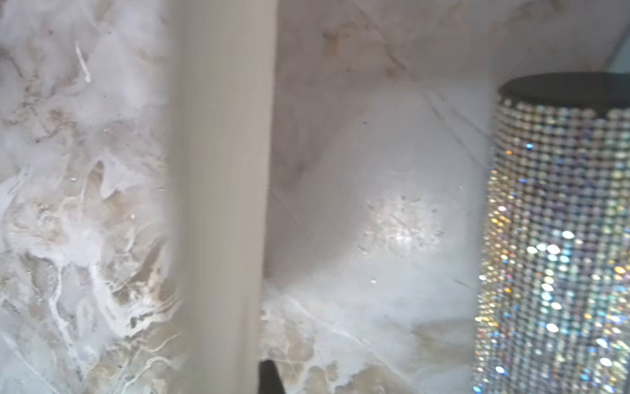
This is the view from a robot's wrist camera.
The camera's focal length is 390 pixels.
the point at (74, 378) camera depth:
28.5 centimetres
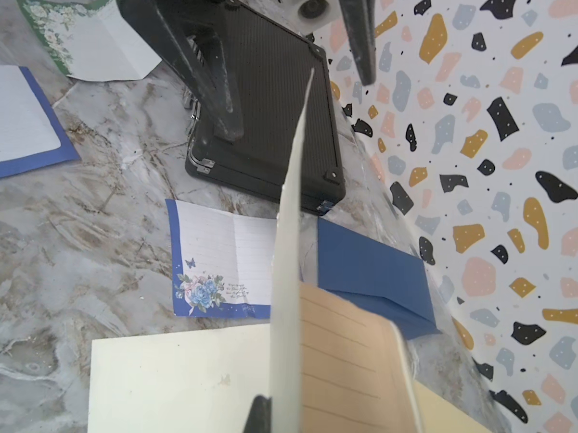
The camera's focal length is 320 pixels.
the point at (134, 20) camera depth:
15.5 centimetres
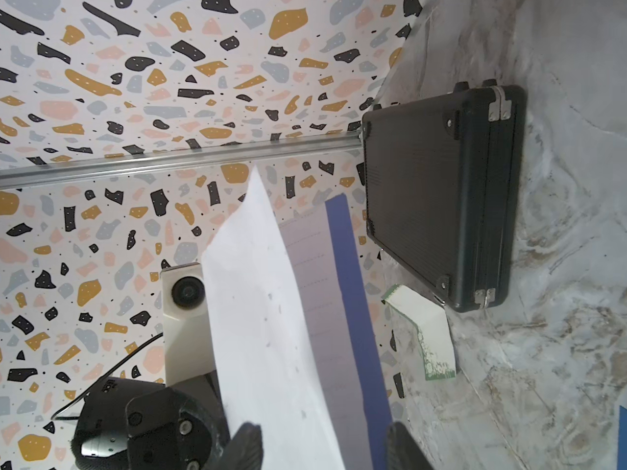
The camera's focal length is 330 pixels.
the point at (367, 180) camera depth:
57.1 centimetres
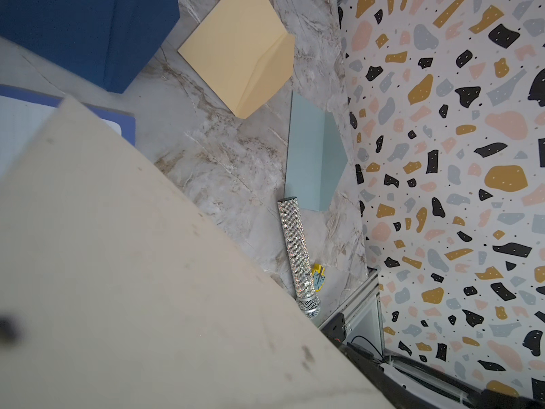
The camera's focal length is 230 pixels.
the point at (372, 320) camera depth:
68.9 centimetres
